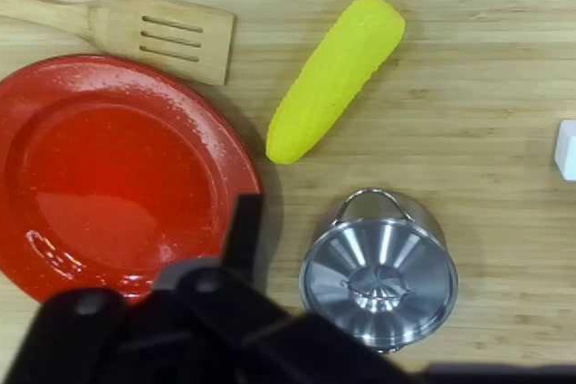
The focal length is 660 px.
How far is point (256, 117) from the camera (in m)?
0.528
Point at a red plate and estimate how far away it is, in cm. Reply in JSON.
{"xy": [104, 164], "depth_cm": 55.1}
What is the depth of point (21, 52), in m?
0.523
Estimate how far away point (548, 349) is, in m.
0.598
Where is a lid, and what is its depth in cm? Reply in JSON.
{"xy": [378, 273], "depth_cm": 50.5}
